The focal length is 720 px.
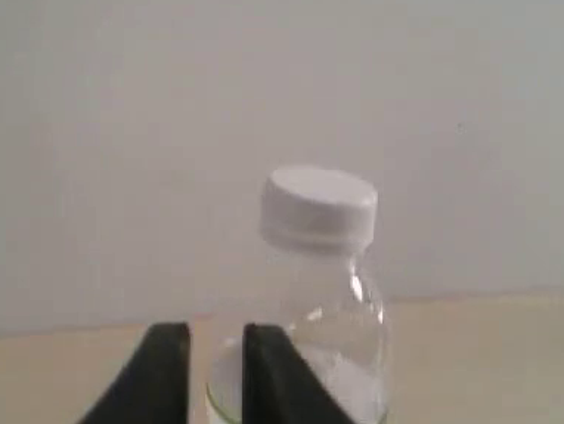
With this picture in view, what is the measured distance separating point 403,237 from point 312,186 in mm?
379

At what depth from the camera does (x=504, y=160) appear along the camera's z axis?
0.604m

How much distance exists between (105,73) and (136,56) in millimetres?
23

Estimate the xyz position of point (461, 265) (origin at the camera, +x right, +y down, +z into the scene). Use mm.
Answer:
(151, 45, 637)

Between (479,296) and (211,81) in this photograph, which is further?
(479,296)

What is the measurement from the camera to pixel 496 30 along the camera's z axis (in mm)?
551

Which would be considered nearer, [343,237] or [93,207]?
[343,237]

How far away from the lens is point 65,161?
0.484 meters

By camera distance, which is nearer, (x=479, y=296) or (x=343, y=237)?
(x=343, y=237)

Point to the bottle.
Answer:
[344,358]

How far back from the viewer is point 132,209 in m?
0.514

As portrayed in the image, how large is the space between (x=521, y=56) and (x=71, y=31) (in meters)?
0.335

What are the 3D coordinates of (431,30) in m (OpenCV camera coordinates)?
(0.107, -0.131, 0.534)

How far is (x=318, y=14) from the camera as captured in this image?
501 mm

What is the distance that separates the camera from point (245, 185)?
53.6 cm

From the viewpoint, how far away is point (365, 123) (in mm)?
548

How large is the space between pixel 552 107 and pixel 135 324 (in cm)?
36.9

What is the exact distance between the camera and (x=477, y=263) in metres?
0.642
